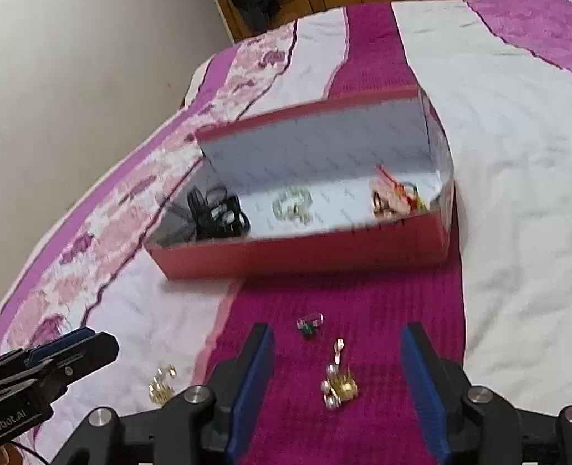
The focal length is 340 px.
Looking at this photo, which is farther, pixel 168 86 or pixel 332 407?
pixel 168 86

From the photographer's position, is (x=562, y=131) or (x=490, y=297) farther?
(x=562, y=131)

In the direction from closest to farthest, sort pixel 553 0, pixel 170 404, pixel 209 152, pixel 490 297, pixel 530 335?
pixel 170 404 → pixel 530 335 → pixel 490 297 → pixel 209 152 → pixel 553 0

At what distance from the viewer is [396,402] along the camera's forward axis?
0.159 m

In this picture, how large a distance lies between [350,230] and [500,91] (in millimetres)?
376

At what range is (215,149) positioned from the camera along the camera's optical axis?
402 millimetres

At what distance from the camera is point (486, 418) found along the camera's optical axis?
5.8cm

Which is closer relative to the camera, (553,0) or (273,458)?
(273,458)

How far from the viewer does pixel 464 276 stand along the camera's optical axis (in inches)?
7.95

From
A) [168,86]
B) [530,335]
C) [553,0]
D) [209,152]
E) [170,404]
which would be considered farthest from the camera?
[168,86]

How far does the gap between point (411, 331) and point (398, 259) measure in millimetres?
133

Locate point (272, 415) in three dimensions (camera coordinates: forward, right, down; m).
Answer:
(0.183, -0.011, 0.109)

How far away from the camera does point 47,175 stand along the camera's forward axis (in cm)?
142.9

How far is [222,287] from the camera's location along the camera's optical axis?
0.953 ft

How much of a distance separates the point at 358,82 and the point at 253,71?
597 millimetres

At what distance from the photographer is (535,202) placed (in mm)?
218

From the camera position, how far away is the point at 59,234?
645 millimetres

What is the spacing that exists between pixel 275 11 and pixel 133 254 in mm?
3111

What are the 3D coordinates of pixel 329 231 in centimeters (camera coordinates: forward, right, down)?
(22.6, 2.9, -0.1)

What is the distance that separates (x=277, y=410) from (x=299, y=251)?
0.370 feet

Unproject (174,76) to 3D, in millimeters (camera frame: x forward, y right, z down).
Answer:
(2313, -882, -1183)

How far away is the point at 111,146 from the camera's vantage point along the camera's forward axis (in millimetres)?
1815

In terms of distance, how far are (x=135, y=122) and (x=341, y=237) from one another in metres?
2.163
